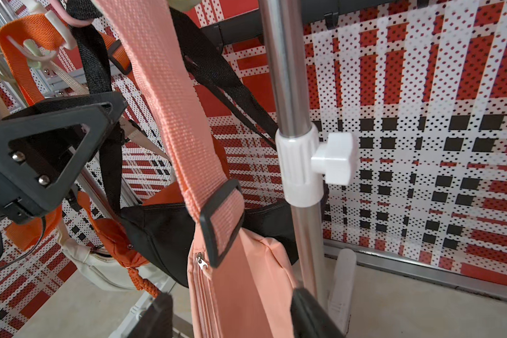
For pointing at the black buckle near x=205, y=221, the required shift in the wrist image is up.
The black buckle near x=205, y=221 lies to the gripper's left.
Looking down the gripper's axis, the fingertips are behind the black buckle near x=205, y=221 by 2.5 centimetres.
